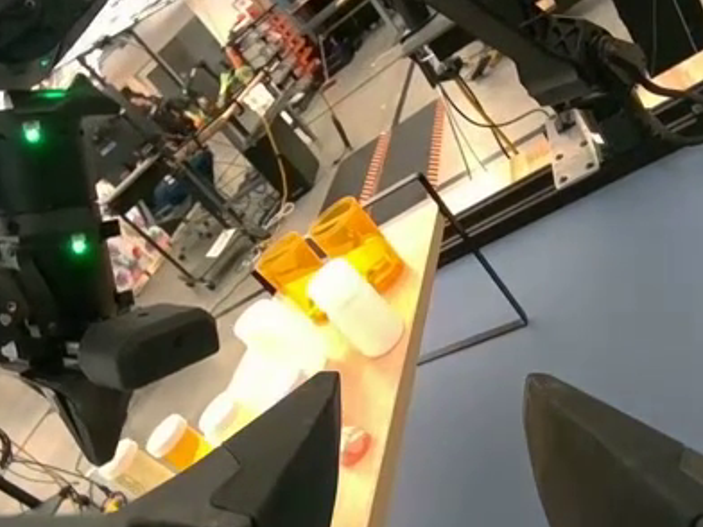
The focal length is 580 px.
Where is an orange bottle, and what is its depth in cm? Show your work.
Location: (347, 235)
Edge pixels: (326, 209), (389, 288)
Size in pixels = √((389 - 326)² + (288 - 209)²) = 101 px
Actual size ≈ 7.5 cm
Distance = focal length × actual size / size in pixels = 580 × 7.5 / 101 = 43.1 cm
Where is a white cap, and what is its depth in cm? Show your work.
Location: (171, 431)
Edge pixels: (149, 452), (183, 418)
Size in pixels = √((183 - 149)² + (452 - 418)²) = 48 px
Actual size ≈ 2.7 cm
Distance = focal length × actual size / size in pixels = 580 × 2.7 / 48 = 32.6 cm
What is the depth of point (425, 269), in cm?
42.1
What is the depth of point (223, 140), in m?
4.135
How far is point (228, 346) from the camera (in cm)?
316.8
